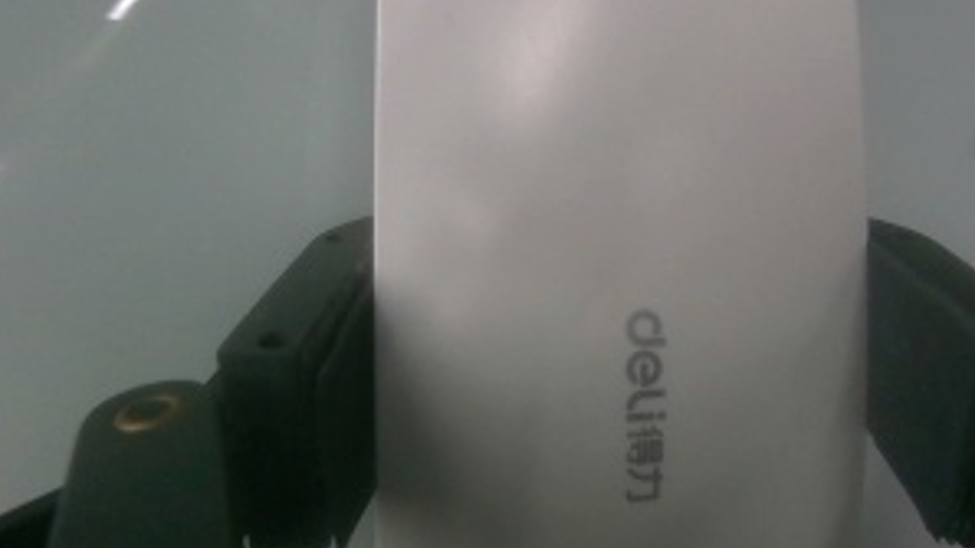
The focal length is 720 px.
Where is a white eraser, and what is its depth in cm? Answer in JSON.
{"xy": [618, 132], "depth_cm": 8.1}
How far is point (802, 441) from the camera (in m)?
0.082
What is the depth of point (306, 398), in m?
0.066
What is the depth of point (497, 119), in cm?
7.9
